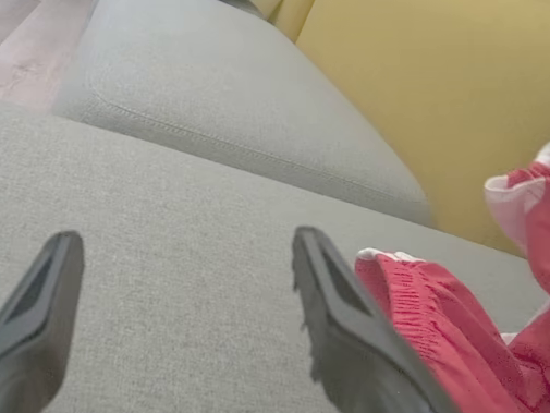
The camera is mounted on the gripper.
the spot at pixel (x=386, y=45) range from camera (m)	1.200
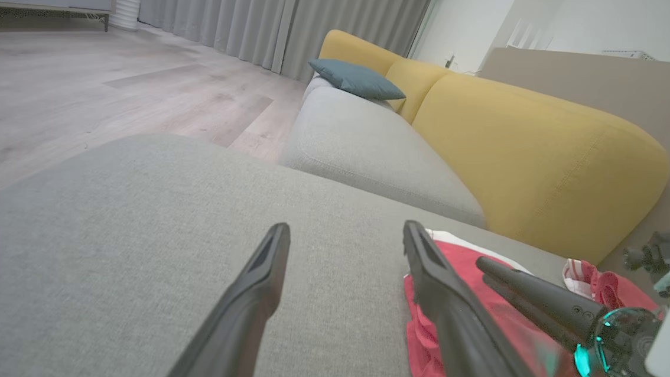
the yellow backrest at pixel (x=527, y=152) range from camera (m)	0.760
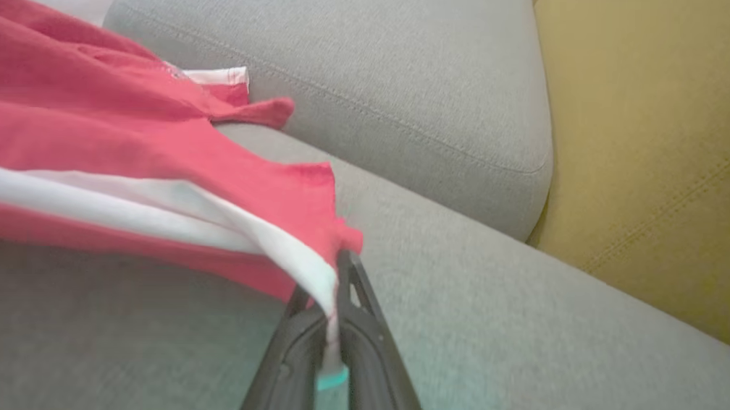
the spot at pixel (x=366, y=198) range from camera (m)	0.223
